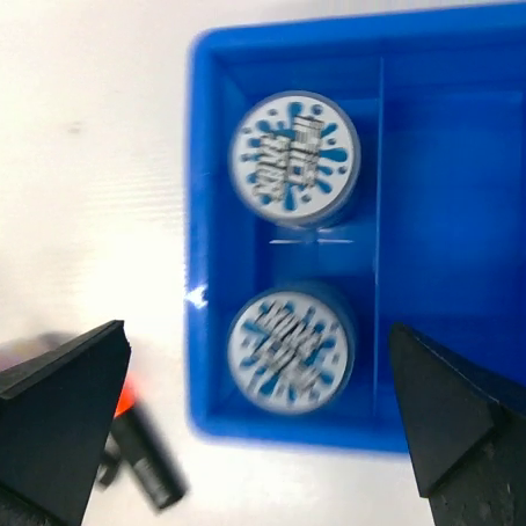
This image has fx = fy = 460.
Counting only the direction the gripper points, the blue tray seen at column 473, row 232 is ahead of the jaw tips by 113 mm.
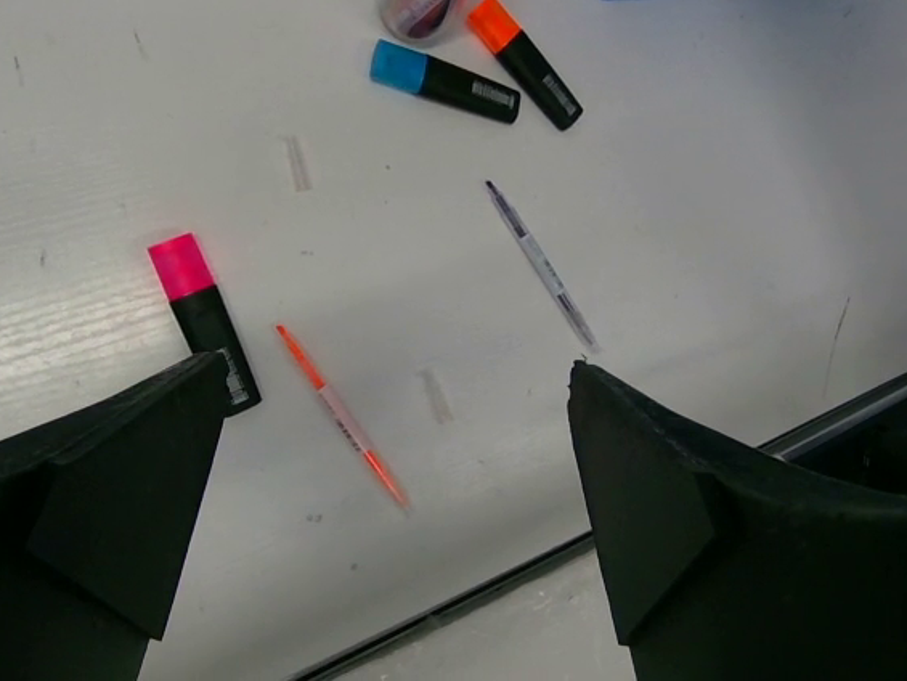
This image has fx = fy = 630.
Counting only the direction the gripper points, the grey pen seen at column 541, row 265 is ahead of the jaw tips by 219 mm.
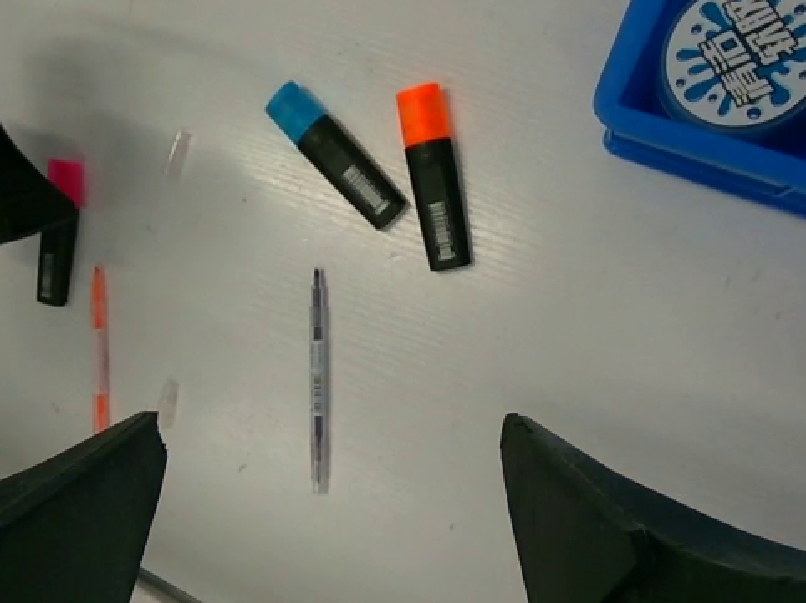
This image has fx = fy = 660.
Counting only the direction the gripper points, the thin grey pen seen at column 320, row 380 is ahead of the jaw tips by 169 mm.
